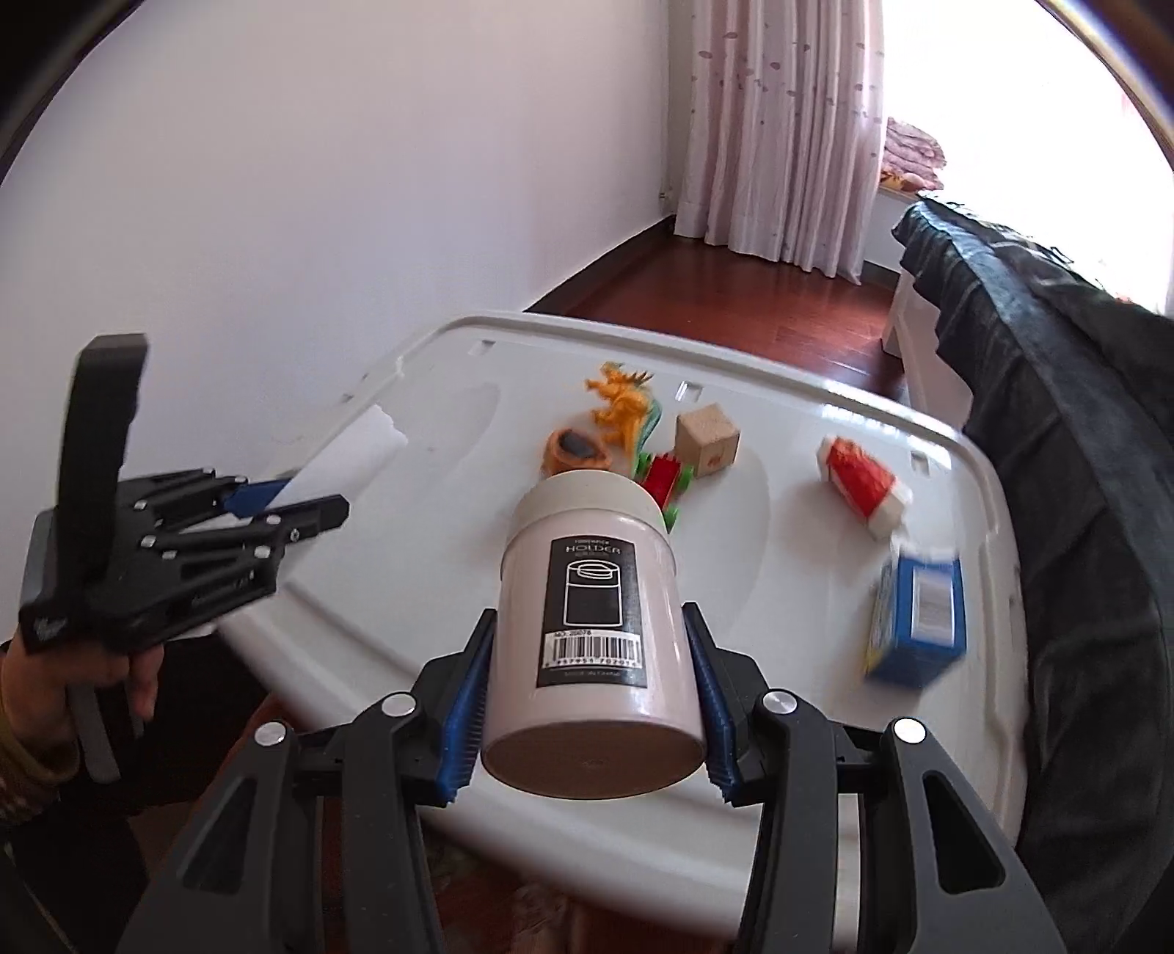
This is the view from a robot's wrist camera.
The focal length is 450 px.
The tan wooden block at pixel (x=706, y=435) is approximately 5.0 centimetres in width.
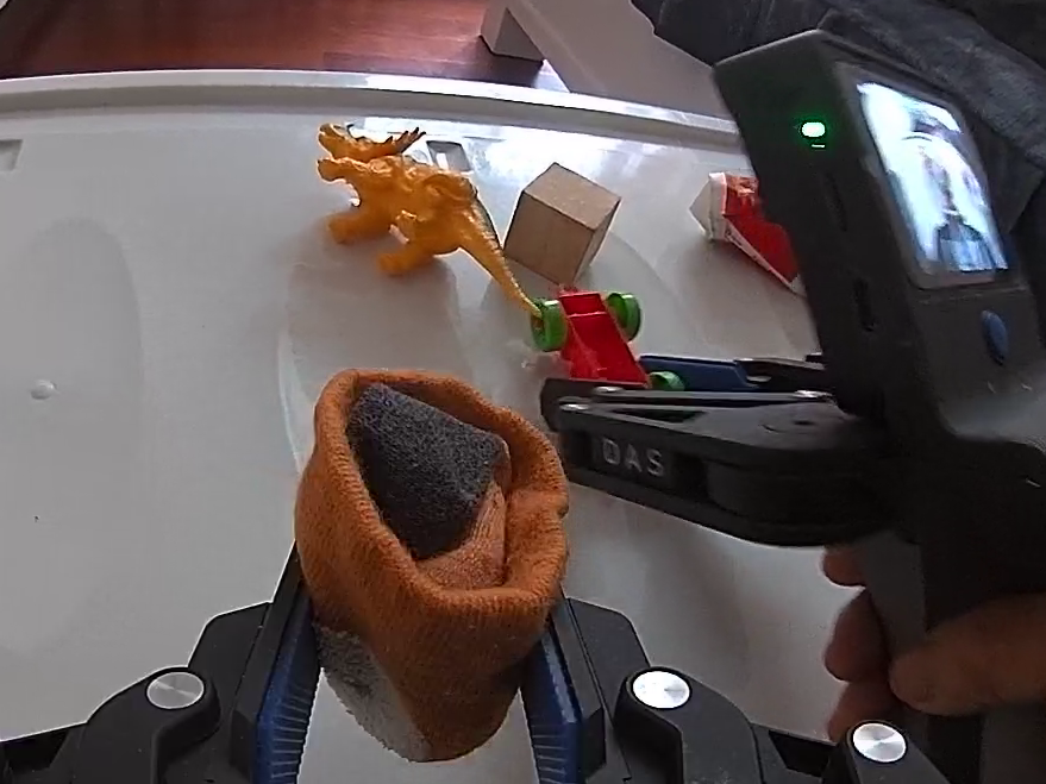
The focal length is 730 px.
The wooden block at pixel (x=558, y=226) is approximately 3.7 centimetres in width.
